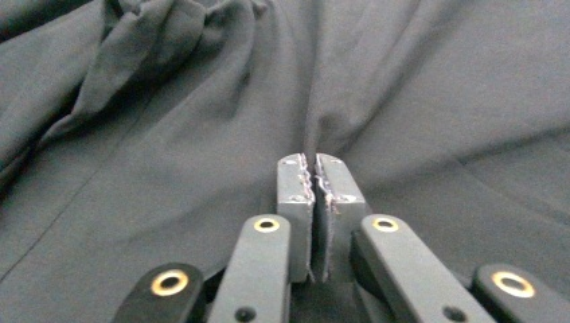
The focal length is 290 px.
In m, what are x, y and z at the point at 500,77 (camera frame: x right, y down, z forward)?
(0.122, -0.047, 0.163)

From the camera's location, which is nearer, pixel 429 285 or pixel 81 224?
pixel 429 285

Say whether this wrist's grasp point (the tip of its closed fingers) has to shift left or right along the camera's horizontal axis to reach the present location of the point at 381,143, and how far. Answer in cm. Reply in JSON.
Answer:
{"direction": "right", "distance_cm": 4.3}

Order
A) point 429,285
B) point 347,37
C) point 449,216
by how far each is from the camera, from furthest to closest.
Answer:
point 347,37 > point 449,216 > point 429,285

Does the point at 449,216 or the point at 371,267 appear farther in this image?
the point at 449,216

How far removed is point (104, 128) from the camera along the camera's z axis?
189 millimetres

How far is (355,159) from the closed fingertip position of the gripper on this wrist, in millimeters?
49

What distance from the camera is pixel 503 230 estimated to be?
117 millimetres

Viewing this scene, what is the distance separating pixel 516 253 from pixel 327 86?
0.373ft

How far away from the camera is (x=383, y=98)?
164 mm

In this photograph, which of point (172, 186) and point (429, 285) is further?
point (172, 186)

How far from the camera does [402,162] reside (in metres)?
0.15

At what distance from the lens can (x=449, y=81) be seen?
166mm

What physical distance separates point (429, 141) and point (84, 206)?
0.19 m

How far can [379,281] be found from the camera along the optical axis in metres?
0.06

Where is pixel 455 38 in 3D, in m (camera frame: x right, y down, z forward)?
(0.101, -0.073, 0.173)

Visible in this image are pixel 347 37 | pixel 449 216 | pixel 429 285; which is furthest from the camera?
pixel 347 37

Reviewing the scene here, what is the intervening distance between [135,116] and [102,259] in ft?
0.30

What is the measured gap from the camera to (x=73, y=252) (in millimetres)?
149

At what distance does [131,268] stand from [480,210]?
15.9 centimetres

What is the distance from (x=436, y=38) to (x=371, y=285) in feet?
0.53

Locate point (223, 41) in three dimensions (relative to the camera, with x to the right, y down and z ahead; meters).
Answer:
(-0.042, -0.082, 0.200)

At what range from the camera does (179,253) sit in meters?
0.14

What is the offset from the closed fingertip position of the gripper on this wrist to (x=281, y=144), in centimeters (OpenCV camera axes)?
(-1.0, -1.6, 5.3)

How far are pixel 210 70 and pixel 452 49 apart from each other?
0.492 ft

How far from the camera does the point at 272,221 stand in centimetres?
7.6

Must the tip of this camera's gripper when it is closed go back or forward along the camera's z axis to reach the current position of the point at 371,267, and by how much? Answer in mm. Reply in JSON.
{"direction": "back", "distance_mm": 46}
